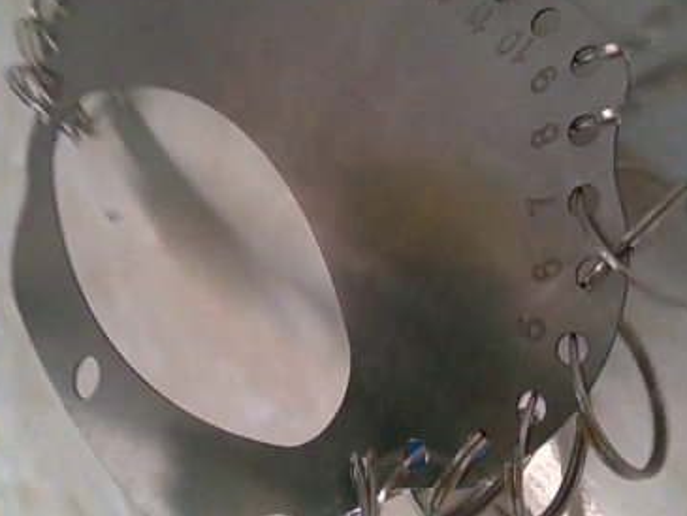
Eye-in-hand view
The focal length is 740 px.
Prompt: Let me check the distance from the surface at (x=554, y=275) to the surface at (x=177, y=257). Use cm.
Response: 10.3

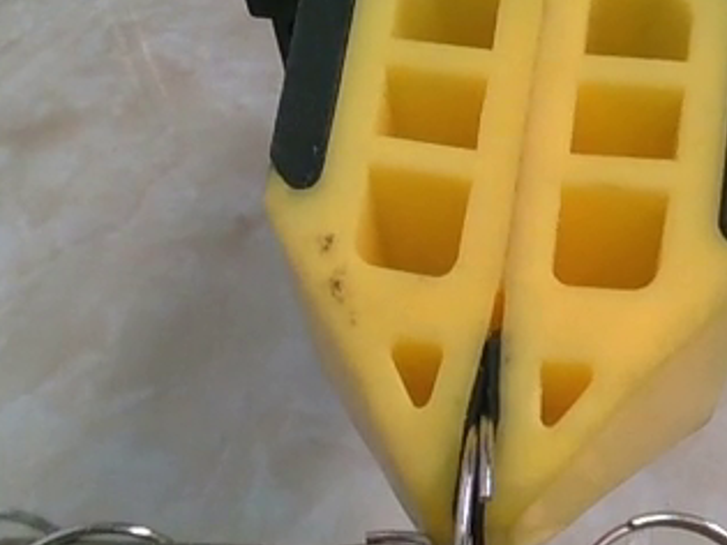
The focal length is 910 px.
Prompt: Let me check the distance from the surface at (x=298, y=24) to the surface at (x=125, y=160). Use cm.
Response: 32.1

